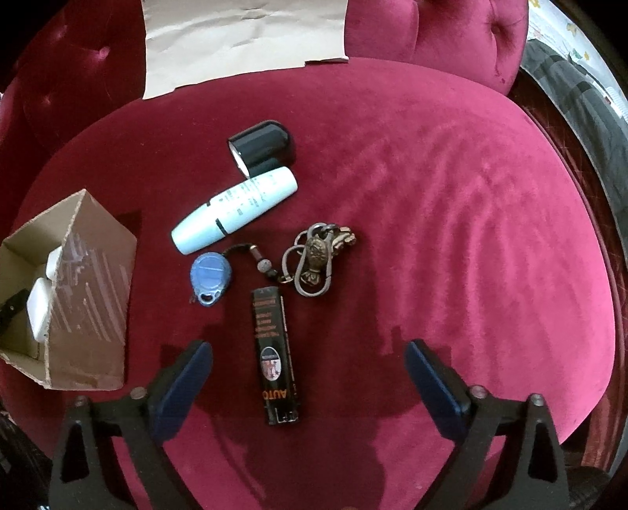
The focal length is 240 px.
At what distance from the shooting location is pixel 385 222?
0.16 meters

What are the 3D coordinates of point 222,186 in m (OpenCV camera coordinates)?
(-0.066, -0.066, 0.169)

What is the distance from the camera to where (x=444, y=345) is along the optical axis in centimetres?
13.2

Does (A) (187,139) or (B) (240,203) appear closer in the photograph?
(B) (240,203)

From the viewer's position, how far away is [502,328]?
13.4 cm

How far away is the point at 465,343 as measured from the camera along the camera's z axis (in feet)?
0.43

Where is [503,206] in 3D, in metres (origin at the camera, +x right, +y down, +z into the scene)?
(0.182, -0.063, 0.166)

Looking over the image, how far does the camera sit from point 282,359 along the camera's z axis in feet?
0.41

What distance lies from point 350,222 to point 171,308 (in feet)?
0.44

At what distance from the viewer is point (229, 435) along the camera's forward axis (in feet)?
0.38

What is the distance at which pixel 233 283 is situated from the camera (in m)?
0.15

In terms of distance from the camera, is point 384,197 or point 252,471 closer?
point 252,471

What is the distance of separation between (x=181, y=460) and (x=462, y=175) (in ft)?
1.03

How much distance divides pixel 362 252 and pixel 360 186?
53 mm

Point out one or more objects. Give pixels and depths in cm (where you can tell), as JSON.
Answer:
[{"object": "brass keyring", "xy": [316, 257]}, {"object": "blue key fob", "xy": [210, 277], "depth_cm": 14.2}, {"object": "pale blue tube", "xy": [236, 210], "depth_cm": 14.0}, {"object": "black cap", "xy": [263, 147], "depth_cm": 14.1}, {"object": "black lighter", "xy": [277, 357], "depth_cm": 12.4}]

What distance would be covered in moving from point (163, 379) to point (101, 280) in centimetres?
9.3

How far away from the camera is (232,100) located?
20.9 cm

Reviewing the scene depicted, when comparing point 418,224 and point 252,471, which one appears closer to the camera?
point 252,471
